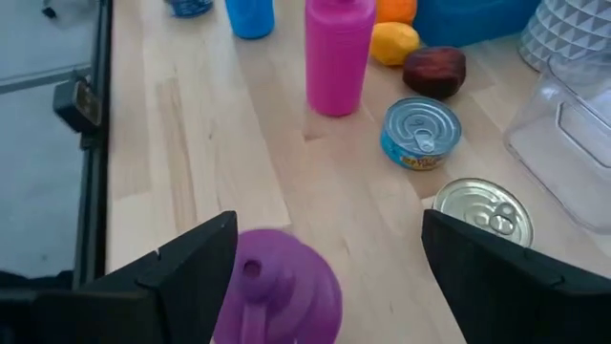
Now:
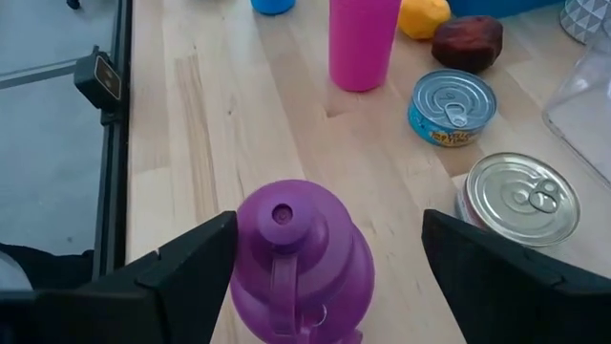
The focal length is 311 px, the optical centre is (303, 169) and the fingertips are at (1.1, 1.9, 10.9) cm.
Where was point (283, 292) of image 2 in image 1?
[252, 337]
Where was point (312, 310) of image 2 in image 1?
[282, 343]
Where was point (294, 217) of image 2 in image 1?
[262, 272]
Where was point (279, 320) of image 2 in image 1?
out of view
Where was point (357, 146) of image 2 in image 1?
[333, 170]
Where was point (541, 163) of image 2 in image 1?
[500, 188]
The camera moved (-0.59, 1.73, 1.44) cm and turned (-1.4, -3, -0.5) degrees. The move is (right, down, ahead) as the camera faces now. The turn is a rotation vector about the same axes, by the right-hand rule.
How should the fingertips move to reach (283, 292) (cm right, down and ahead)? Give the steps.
Match in image 1: (252, 337)
Lens distortion: small
Without the rotation = (252, 337) rotated by (1.4, 3, 0.5) degrees = (268, 326)
Shift in y = 326 - 292 = 34 px
Pixels from centre = 326 - 169 = 157 px
Depth = (focal length × move down - pixels from centre × move ahead) / shift = (311 × 1.73 - 157 × 1.44) / 34 = (538.03 - 226.08) / 34 = 311.95 / 34 = 9.2 cm
Right of the camera = (x - centre x) × depth / focal length = (283 - 303) × 9.2 / 311 = -0.6 cm
Down from the camera = (y - centre y) × depth / focal length = (292 - 169) × 9.2 / 311 = 3.6 cm
From the fingertips = (right, down, depth) - fingertips = (-0.6, 3.6, 9.2) - (1.1, 1.9, 10.9) = (-1.7, 1.7, -1.7) cm
Between the fingers? maybe
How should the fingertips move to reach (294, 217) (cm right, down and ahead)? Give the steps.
Match in image 1: (262, 272)
Lens distortion: small
Without the rotation = (262, 272) rotated by (1.4, 3, 0.5) degrees = (278, 263)
Shift in y = 263 - 217 = 46 px
Pixels from centre = 263 - 169 = 94 px
Depth = (focal length × move down - pixels from centre × move ahead) / shift = (311 × 1.73 - 94 × 1.44) / 46 = (538.03 - 135.36) / 46 = 402.67 / 46 = 8.8 cm
Right of the camera = (x - centre x) × depth / focal length = (294 - 303) × 8.8 / 311 = -0.3 cm
Down from the camera = (y - centre y) × depth / focal length = (217 - 169) × 8.8 / 311 = 1.4 cm
From the fingertips = (right, down, depth) - fingertips = (-0.3, 1.4, 8.8) - (1.1, 1.9, 10.9) = (-1.4, -0.5, -2.1) cm
Between the fingers? maybe
